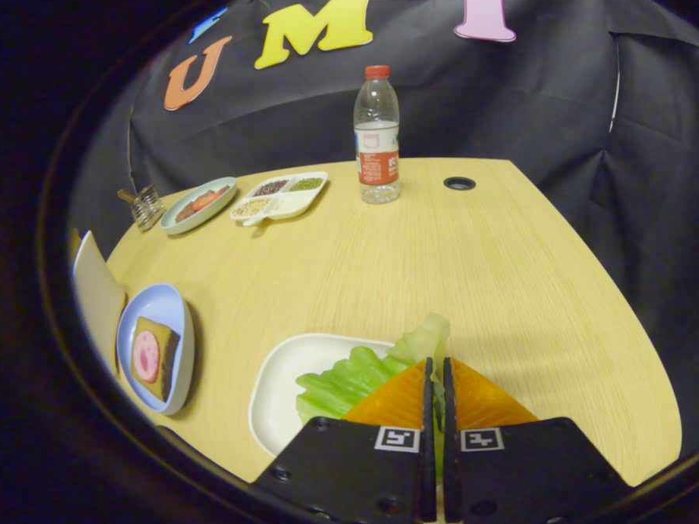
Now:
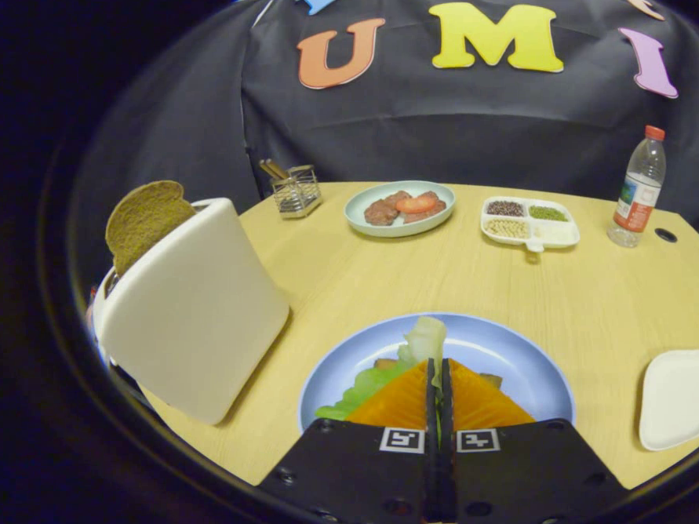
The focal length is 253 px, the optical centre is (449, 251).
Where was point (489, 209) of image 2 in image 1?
[257, 191]
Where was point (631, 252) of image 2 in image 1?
[379, 209]
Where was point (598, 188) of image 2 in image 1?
[412, 148]
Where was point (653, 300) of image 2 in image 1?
[358, 263]
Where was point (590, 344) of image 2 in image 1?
[248, 310]
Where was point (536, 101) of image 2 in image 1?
[336, 76]
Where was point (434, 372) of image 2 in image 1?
on the gripper
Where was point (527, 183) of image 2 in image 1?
[334, 156]
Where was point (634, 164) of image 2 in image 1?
[357, 112]
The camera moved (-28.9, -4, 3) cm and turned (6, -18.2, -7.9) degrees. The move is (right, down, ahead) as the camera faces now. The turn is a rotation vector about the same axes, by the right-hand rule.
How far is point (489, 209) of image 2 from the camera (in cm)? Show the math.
Match in image 1: (257, 191)
Lens distortion: too large to triangulate
Depth ≈ 44.5 cm
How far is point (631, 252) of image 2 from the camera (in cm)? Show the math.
Match in image 1: (379, 209)
Lens distortion: too large to triangulate
Depth ≈ 34.5 cm
